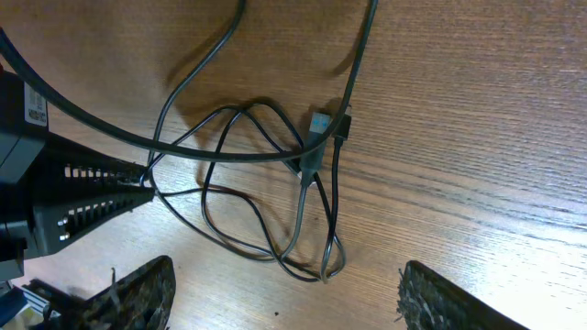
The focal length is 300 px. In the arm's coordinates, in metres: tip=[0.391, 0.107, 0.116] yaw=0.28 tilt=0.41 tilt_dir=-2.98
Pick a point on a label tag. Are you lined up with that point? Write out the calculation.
Label tag: pixel (35, 102)
Going straight down, the gripper lands at: (365, 154)
Error right in the picture ~ -0.146 m
Error up in the picture ~ 0.041 m
Picture right, in the arm's axes = (cos(yaw), sin(yaw)) = (cos(0.28), sin(0.28)) = (0.961, 0.276)
Picture up, in the arm's axes = (-sin(yaw), cos(yaw)) = (-0.276, 0.961)
Move = error right * picture right + error up * picture up = -0.146 * (0.961, 0.276) + 0.041 * (-0.276, 0.961) = (-0.152, -0.001) m
Target = tip + move = (0.391, 0.107) + (-0.152, -0.001) = (0.239, 0.106) m
Distance to move = sqrt((-0.152)**2 + (-0.001)**2) = 0.152 m
Lined up (within 0.02 m)? 0.152 >= 0.02, so no
